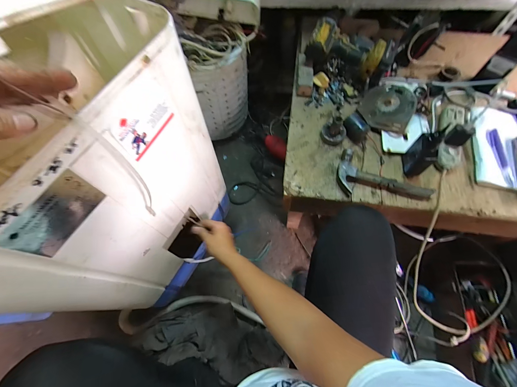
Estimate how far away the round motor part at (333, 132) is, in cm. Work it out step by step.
Edges: (334, 115), (334, 146)
Real size across the view ≈ 7.3 cm
Size in pixels = 146 − 115 = 31 px
Focal length ≈ 240 px
Distance = focal length × real size ÷ size in pixels = 240 × 7.3 ÷ 31 = 56.5 cm
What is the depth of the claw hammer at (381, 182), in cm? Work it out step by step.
Edges: (340, 157), (429, 199)
Real size across the view ≈ 21.7 cm
Size in pixels = √((429 − 340)² + (199 − 157)²) = 98 px
Distance = focal length × real size ÷ size in pixels = 240 × 21.7 ÷ 98 = 53.1 cm
